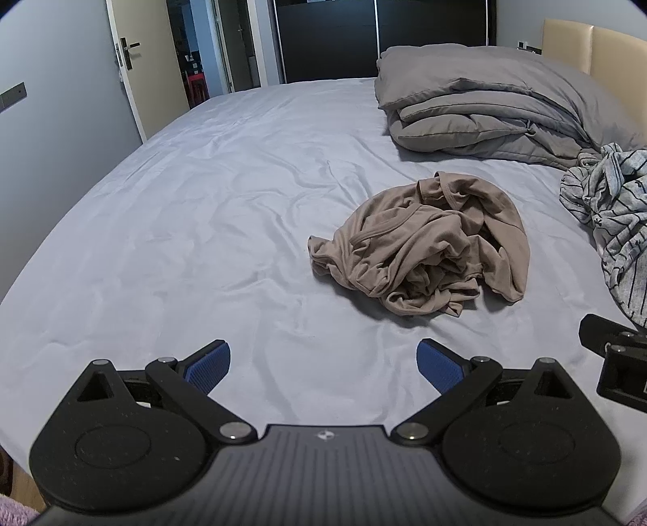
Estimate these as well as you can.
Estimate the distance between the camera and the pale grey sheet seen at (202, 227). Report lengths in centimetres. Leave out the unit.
45.5

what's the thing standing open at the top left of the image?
It's a cream-coloured door with a dark handle.

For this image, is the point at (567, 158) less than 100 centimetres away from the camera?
Yes.

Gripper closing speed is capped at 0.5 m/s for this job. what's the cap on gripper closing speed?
0.5 m/s

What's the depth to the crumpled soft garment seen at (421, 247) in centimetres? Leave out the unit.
27.7

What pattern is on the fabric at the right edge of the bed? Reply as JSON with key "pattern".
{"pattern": "dark stripes or streaks on a light background"}

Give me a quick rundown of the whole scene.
A bedroom seen from above the gripper, with a large bed covered in a pale, wrinkled sheet. Some crumpled fabric lies on the bed, including a brown piece in the middle and a patterned one at the right, with folded grey bedding near the headboard. An open door and dark cabinet panels are in the background.

